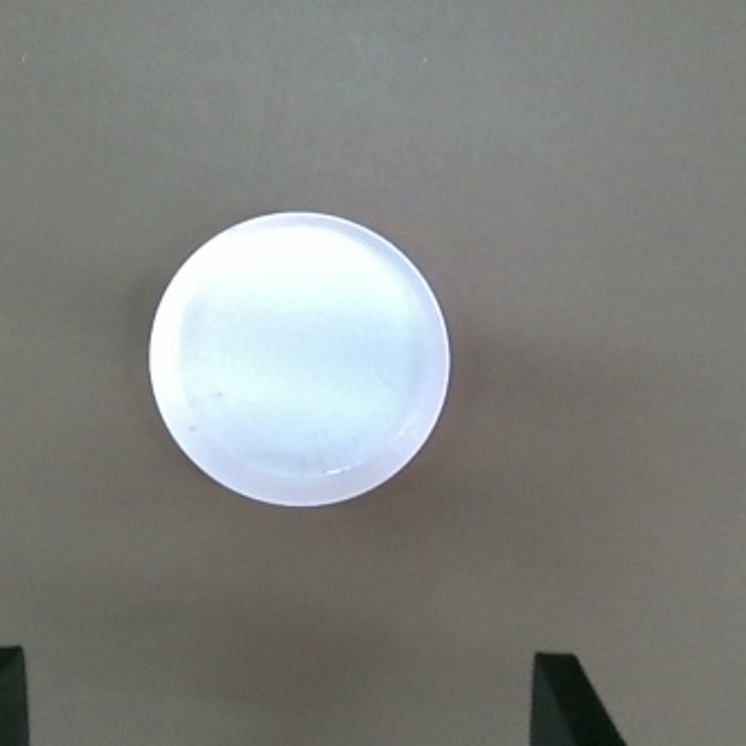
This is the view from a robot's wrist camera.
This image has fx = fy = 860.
How far ahead of the fingertips, along the gripper's axis, is the pink plate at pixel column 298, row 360?
38.8 cm.
How should the TCP move vertically in its camera image, up or down, to point straight at the pink plate?
Up.
